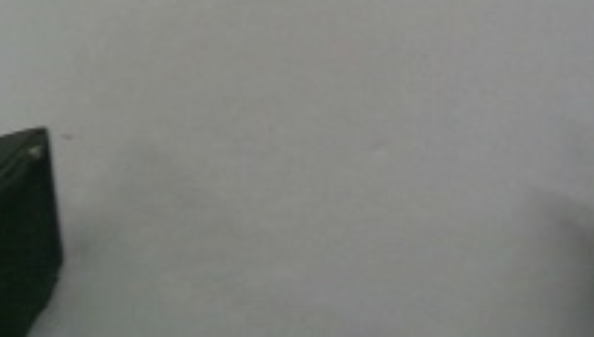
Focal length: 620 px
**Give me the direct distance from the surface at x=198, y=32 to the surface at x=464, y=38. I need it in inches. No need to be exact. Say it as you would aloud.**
two inches

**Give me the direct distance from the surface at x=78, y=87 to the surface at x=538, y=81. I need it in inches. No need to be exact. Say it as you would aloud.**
three inches

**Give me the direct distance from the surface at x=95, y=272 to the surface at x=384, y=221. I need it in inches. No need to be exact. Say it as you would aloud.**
two inches

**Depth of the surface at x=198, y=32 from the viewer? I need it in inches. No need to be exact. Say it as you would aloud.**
five inches

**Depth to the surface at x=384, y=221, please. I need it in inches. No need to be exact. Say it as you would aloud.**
four inches

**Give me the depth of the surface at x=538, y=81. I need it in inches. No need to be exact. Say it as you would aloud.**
five inches

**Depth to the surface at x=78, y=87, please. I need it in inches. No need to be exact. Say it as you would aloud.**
four inches

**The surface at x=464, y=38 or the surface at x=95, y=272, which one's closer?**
the surface at x=95, y=272

